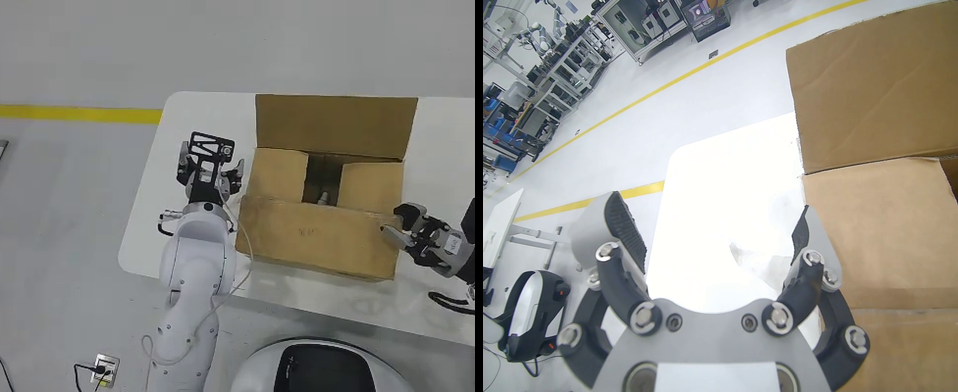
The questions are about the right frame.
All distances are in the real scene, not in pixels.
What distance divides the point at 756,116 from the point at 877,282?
134.2 centimetres

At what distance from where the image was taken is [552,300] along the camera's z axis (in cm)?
134.1

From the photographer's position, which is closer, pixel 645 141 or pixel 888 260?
pixel 888 260

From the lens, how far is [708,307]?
0.345 metres

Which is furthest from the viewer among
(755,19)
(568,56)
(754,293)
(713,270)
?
(568,56)

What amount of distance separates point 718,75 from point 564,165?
106.66 inches

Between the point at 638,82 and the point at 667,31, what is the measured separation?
2.674 feet

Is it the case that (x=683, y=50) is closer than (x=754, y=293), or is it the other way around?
(x=754, y=293)

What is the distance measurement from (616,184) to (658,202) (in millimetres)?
695

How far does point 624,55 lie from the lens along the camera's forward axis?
3.542 metres

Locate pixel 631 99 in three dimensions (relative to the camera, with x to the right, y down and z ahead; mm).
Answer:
(-1159, -1374, 2430)

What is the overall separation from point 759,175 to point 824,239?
320 mm

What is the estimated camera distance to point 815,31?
1.350 meters

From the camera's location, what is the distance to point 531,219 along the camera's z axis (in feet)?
8.359

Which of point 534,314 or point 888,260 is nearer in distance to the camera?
point 888,260

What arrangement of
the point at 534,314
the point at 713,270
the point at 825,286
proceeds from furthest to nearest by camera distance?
the point at 534,314 → the point at 713,270 → the point at 825,286

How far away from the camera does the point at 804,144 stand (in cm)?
19.0

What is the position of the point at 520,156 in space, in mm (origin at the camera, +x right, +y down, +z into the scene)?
(-5096, -1078, 4286)

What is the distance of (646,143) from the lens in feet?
5.953

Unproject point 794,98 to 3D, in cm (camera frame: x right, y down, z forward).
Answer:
(8.1, -10.0, 17.5)

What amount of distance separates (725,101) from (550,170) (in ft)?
10.969

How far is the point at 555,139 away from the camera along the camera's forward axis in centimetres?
351.7

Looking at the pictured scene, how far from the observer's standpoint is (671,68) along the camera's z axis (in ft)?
7.328
